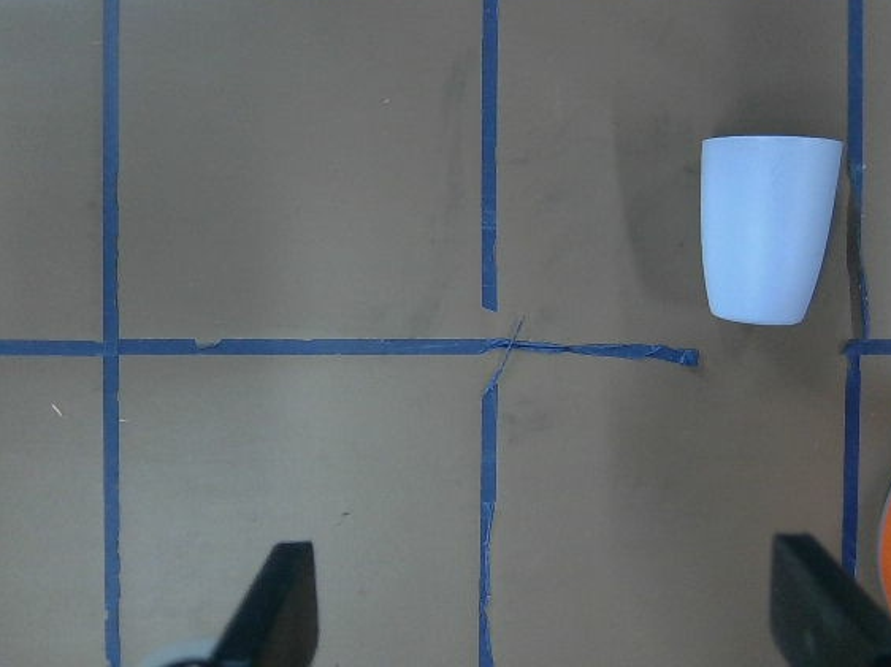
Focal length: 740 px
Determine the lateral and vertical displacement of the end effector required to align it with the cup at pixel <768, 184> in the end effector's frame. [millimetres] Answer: Shift 144 millimetres to the right and 90 millimetres up.
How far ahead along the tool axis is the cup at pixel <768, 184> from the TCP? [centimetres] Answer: 26 centimetres along the approach axis.
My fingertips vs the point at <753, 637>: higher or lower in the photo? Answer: In the photo, the fingertips appear higher than the point at <753, 637>.
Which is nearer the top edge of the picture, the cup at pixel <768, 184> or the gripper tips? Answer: The cup at pixel <768, 184> is nearer the top of the picture than the gripper tips.
